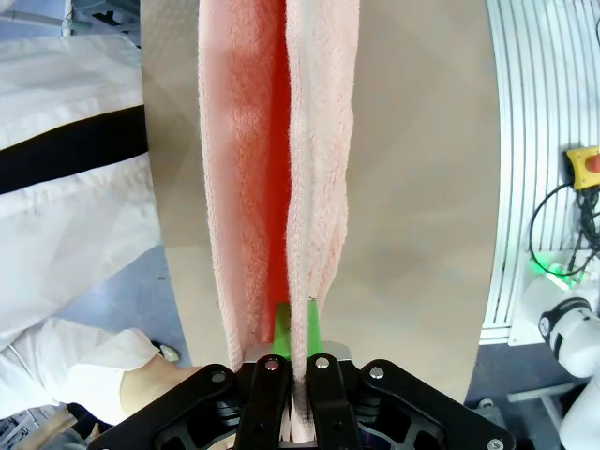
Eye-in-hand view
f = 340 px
I need to know: is point [573, 85] over 9 in from the camera?
yes
I need to know: is point [539, 391] over 48 in from the camera?
yes
I need to know: is point [359, 178] over 11 in from the camera?
yes
